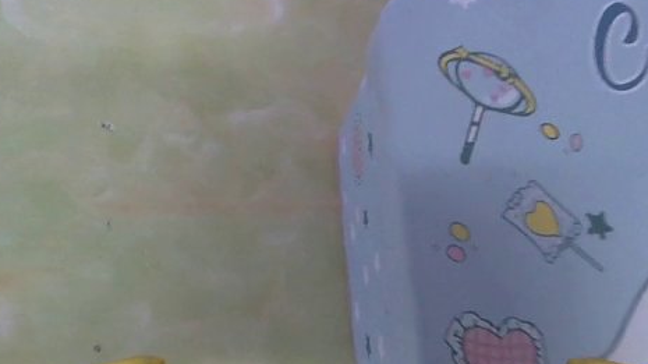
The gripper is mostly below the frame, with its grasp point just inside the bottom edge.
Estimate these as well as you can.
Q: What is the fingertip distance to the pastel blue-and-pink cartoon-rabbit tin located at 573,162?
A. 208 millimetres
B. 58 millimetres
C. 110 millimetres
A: B.
